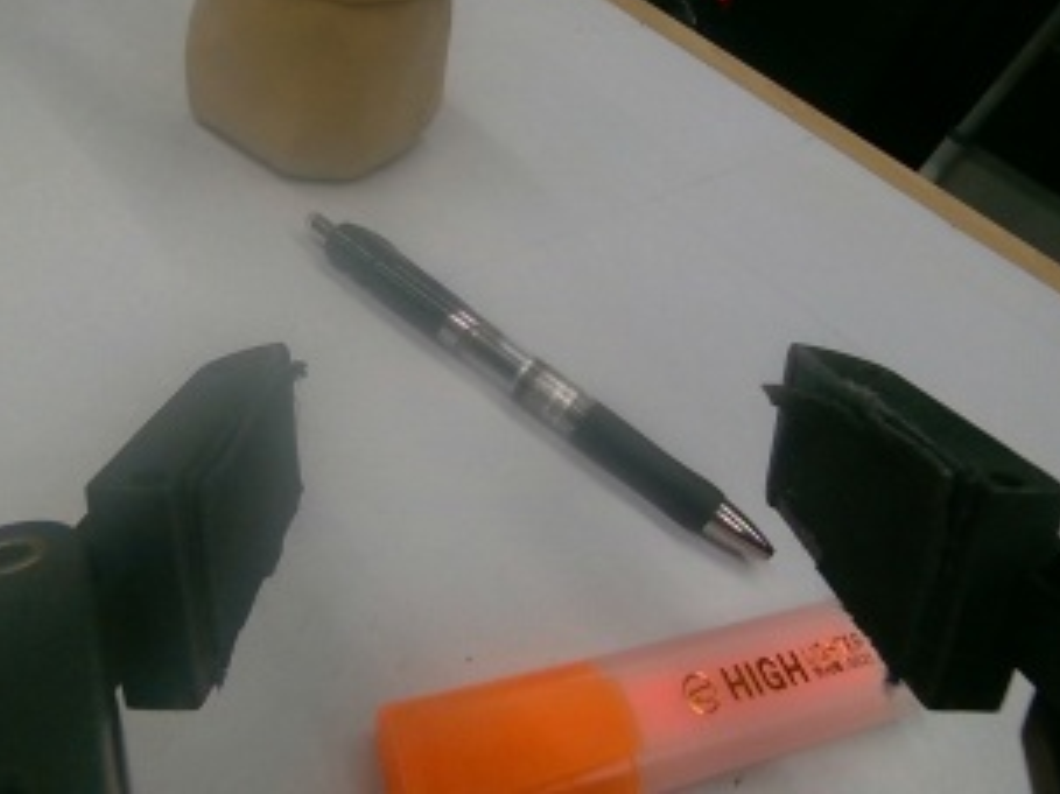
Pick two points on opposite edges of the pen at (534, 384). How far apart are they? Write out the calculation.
Actual span ≈ 14.7 cm
Opposite edges: (311, 216), (761, 554)
Span in pixels = √((761 - 311)² + (554 - 216)²) = 563 px
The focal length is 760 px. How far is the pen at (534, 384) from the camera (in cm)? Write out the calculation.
Depth = focal length · actual span / span in pixels = 760 · 14.7 / 563 = 19.8 cm
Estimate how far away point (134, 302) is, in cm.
18.4
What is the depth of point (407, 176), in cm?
25.6
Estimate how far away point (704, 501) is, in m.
0.178
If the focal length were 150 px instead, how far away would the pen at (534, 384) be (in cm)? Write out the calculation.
Depth = focal length · actual span / span in pixels = 150 · 14.7 / 563 = 3.9 cm
